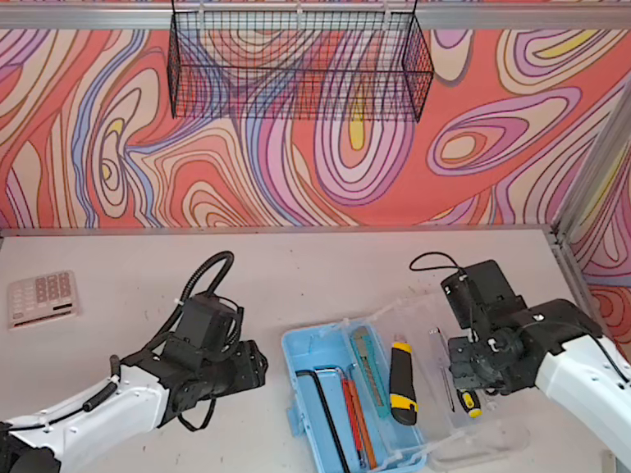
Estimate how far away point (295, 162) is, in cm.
116.7
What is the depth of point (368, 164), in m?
1.17
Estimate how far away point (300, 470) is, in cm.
91.6
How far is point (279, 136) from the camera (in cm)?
112.3
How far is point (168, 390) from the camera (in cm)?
63.4
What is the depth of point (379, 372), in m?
0.93
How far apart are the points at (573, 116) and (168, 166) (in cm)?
75.5
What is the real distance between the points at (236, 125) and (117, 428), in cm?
68.2
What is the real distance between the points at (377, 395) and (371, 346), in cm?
9.3
